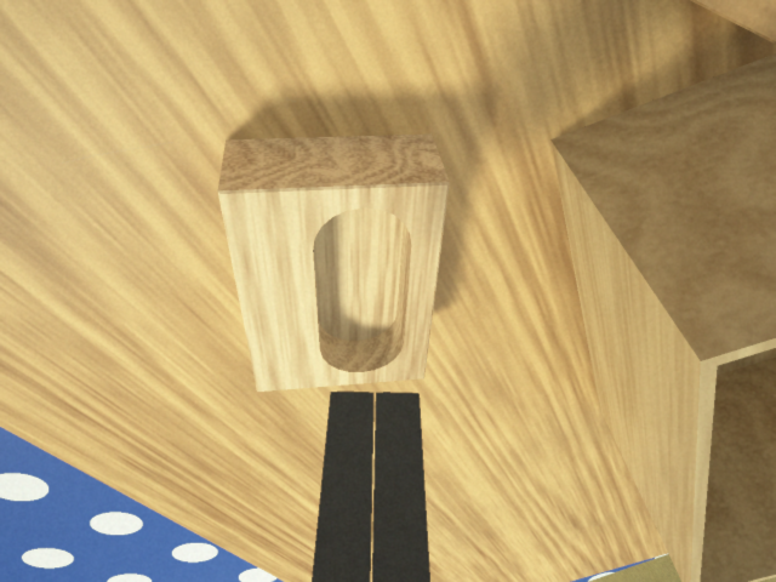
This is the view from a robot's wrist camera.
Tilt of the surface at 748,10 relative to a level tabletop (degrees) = 0
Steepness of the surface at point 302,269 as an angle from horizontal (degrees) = 0
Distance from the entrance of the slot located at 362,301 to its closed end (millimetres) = 12
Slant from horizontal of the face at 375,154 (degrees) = 90
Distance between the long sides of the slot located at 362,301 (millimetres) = 23
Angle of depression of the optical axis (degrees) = 46
